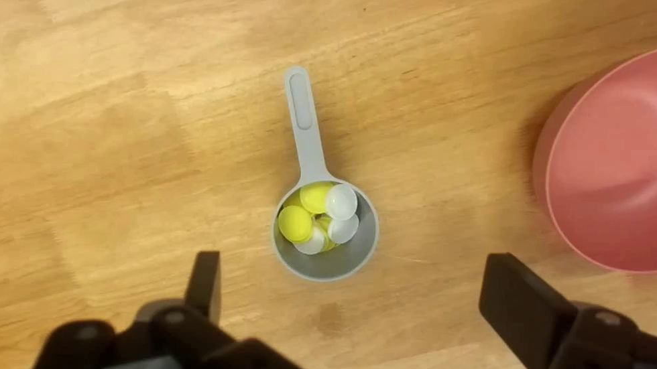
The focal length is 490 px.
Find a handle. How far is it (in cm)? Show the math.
Location: (298, 87)
Endpoints: (298, 66), (316, 181)
Size in the image = √((316 - 298)² + (181 - 66)²) = 116 px
Actual size ≈ 8.6 cm
Depth = focal length · actual size / size in the image = 490 · 8.6 / 116 = 36.3 cm
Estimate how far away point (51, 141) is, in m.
0.438
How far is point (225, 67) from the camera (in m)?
0.414
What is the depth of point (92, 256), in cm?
47.0
